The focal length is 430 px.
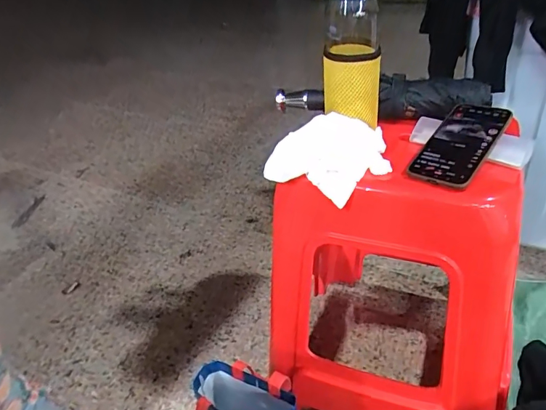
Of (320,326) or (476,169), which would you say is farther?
(320,326)

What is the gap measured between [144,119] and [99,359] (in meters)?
1.185

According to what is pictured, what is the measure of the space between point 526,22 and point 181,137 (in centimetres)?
134.5

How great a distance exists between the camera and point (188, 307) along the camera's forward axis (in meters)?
1.036

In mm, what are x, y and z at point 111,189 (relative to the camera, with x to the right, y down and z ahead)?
(-532, -51, 1492)

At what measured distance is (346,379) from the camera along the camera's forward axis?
2.097 feet

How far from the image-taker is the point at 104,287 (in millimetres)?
1123

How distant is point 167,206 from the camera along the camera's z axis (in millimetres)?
1400

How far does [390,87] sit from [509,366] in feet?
1.522

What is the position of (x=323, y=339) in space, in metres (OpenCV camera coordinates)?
(0.110, 0.289, 0.914)

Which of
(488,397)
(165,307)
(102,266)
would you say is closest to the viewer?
(488,397)

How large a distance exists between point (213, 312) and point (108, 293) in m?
0.286

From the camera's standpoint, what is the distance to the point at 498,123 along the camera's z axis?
0.509 meters

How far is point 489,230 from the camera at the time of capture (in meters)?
0.461

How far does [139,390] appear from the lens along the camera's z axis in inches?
34.16

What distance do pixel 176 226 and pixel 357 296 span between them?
1.937 feet

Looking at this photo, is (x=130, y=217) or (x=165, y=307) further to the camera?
(x=130, y=217)

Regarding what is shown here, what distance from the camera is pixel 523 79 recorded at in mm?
785

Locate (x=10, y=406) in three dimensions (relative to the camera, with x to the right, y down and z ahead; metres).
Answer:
(-0.172, 0.133, 0.301)

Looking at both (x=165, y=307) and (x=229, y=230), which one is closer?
(x=165, y=307)

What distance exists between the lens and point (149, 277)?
3.718 ft

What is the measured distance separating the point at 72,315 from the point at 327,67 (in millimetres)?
857

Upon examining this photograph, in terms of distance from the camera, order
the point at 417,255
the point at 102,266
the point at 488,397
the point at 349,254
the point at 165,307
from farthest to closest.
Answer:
the point at 102,266, the point at 165,307, the point at 349,254, the point at 488,397, the point at 417,255
